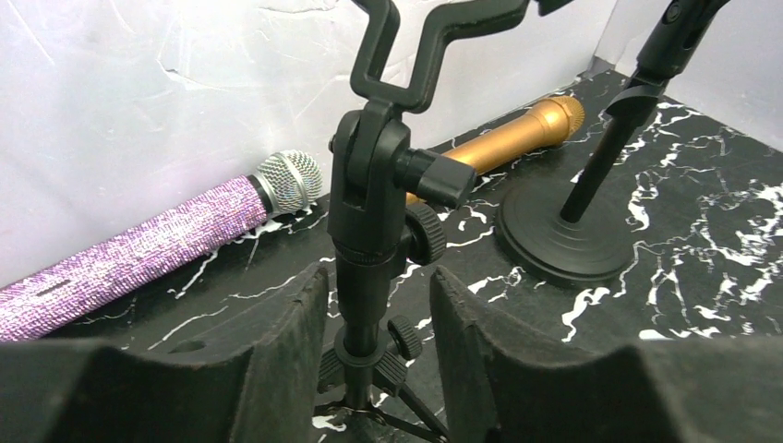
> With only the camera's flash as light, would the small black tripod at (384, 233) receive more flash light than the purple microphone at (93, 277)?
yes
> If this photo is mirrored horizontally, which side of the purple microphone at (93, 277) will the small black tripod at (384, 233) be on, left or right?
left
> With focus locked on the small black tripod at (384, 233), does the purple microphone at (93, 277) sit in front of the focus or behind the focus?
behind the focus
> Suppose the purple microphone at (93, 277) gets towed away from the small black tripod at (384, 233). Which side of the purple microphone at (93, 277) is at the front, left or right?
left
